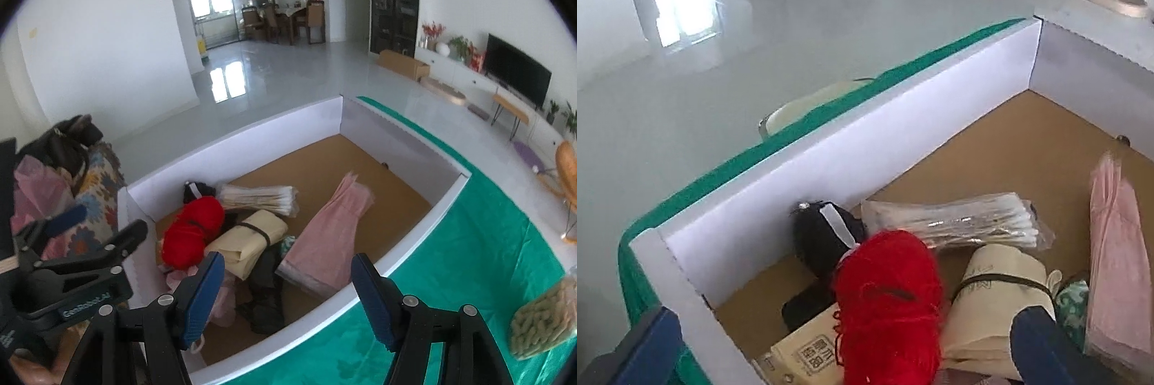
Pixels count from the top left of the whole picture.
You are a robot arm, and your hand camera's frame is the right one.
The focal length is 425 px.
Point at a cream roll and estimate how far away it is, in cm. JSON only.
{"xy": [995, 305], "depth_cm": 25.6}
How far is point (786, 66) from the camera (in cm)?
163.4
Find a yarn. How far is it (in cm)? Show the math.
Location: (889, 318)
Edges: (838, 324), (940, 318)
Apparent size = sqrt((940 - 838)**2 + (324 - 318)**2) = 102 px
Real size ~ 6.0 cm
Distance from the camera = focal length * real size / apparent size = 425 * 6.0 / 102 = 25.0 cm
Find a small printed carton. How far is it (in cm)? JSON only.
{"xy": [806, 363], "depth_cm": 25.7}
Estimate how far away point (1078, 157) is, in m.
0.400
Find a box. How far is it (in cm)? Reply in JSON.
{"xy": [837, 159], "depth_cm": 33.3}
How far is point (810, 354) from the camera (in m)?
0.262
